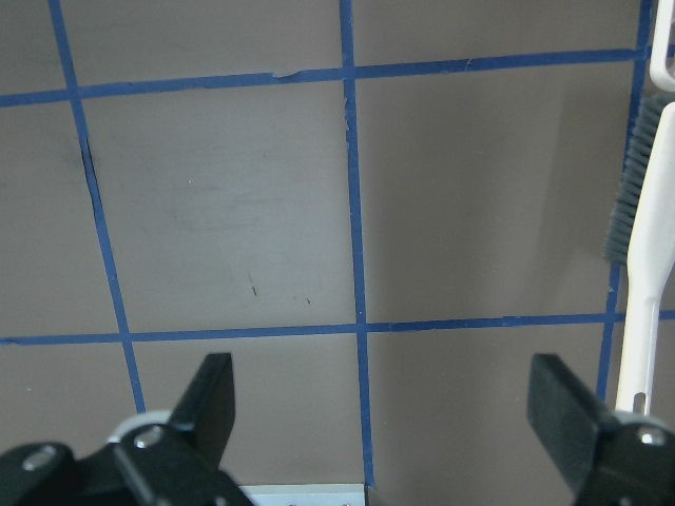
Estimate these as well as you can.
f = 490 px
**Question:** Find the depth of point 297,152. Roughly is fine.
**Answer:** That's 17 in.

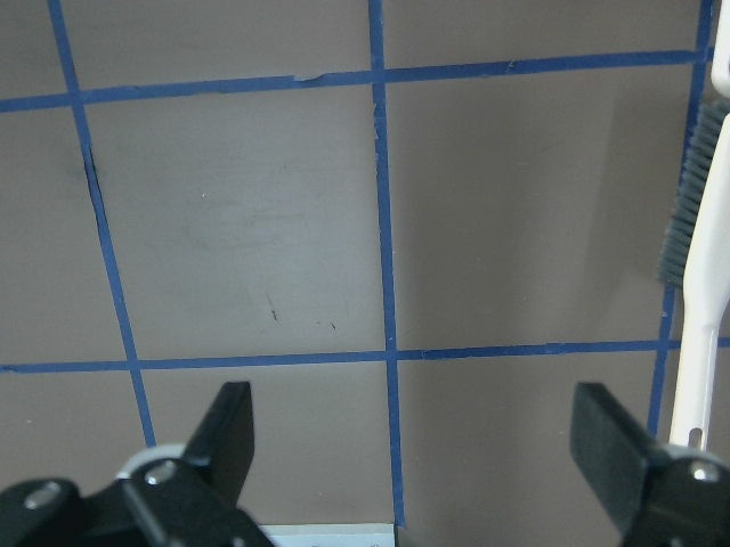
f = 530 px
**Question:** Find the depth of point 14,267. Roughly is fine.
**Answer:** That's 18 in.

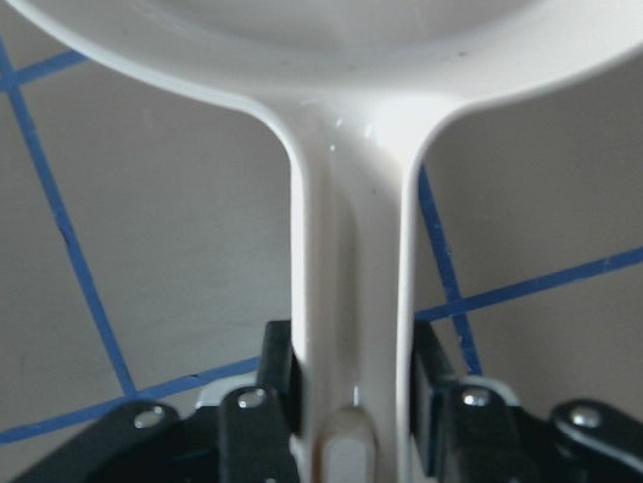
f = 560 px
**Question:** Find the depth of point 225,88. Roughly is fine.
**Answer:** That's 6 in.

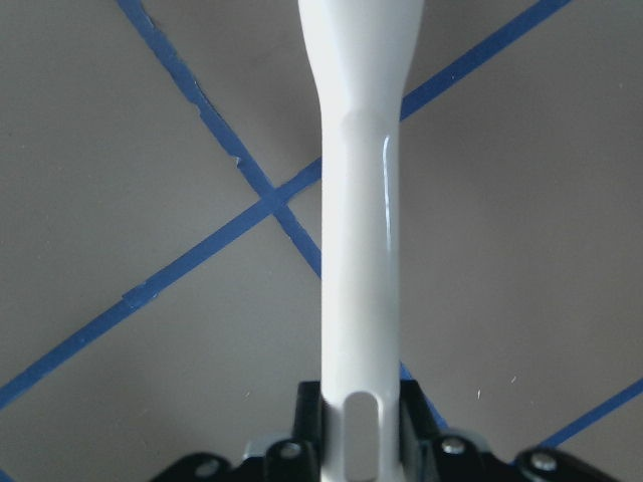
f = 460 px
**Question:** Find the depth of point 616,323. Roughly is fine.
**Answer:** That's 12 in.

